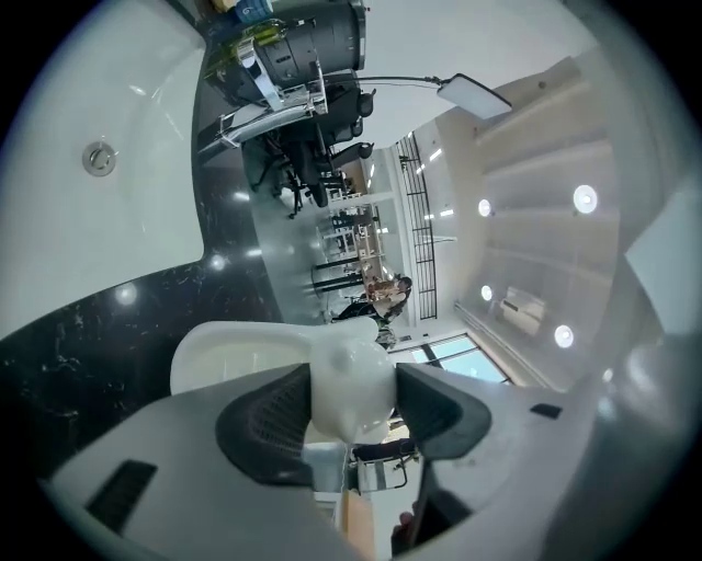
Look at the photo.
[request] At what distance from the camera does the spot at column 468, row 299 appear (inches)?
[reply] Roughly 279.6 in from the viewpoint.
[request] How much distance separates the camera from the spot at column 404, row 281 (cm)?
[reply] Close to 260.0 cm.
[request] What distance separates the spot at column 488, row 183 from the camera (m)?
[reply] About 5.036 m from the camera.
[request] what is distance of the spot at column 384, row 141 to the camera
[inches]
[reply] Its depth is about 139.0 in.
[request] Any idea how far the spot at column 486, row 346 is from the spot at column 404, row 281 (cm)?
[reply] roughly 506.0 cm
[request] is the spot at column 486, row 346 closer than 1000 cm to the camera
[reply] yes
